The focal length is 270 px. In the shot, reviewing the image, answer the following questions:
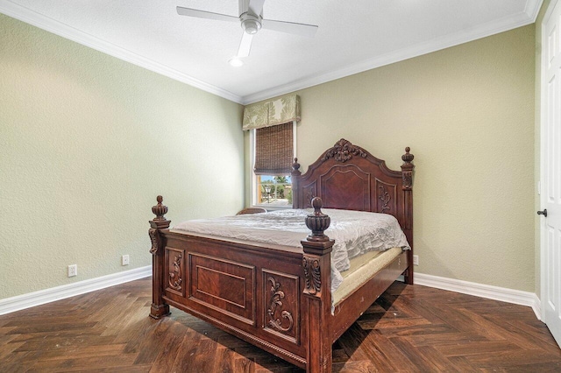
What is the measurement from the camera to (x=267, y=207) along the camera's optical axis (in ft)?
14.9

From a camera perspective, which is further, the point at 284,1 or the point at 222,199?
the point at 222,199

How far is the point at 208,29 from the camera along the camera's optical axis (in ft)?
8.93

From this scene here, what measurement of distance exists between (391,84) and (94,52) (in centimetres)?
346

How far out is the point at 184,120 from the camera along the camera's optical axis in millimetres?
3881

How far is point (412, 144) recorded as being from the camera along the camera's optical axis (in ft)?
10.3

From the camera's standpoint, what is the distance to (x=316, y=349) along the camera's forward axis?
140cm

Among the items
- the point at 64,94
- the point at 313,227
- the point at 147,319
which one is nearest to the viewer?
the point at 313,227

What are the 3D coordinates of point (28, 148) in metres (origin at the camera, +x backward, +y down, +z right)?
(-2.51, -0.36, -2.37)

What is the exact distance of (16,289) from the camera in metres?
2.42

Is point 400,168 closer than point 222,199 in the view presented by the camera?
Yes

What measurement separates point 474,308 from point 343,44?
9.78ft

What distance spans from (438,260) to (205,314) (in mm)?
2503

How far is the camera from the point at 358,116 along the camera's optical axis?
356cm

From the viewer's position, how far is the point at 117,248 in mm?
3146

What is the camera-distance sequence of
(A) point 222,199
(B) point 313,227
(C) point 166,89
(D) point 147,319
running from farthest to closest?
(A) point 222,199 → (C) point 166,89 → (D) point 147,319 → (B) point 313,227

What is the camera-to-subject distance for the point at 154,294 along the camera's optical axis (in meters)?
2.31

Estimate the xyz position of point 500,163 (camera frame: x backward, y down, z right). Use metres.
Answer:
(-2.63, -0.23, 2.16)

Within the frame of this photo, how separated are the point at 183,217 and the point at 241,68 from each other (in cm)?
223

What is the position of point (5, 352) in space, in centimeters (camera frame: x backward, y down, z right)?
(-178, 111, -183)

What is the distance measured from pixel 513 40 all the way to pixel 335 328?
315cm

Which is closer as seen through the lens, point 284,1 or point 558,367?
point 558,367

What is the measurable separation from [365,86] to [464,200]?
181cm
